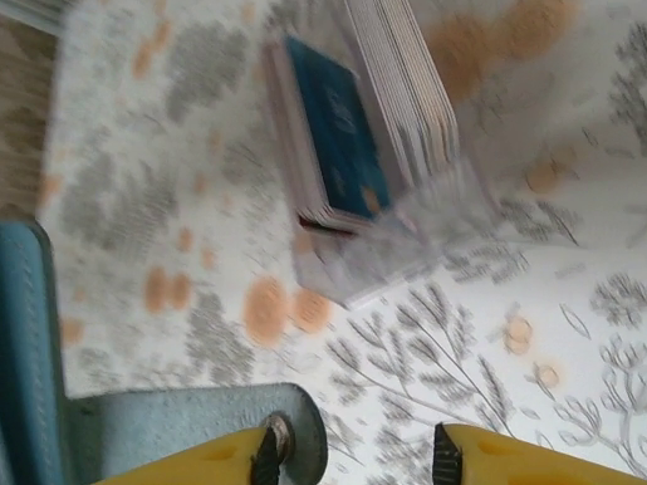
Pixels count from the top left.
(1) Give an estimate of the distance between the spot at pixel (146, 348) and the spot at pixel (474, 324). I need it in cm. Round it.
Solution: 30 cm
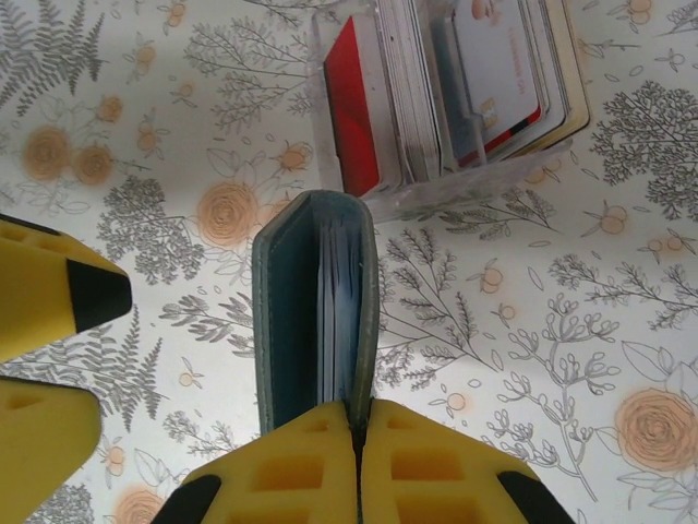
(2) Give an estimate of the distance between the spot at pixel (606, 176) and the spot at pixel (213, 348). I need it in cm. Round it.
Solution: 24 cm
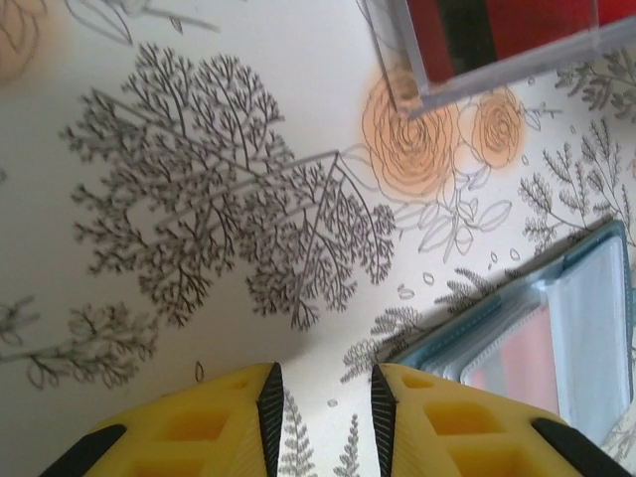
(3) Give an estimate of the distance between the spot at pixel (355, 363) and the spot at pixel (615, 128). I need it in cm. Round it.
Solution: 18 cm
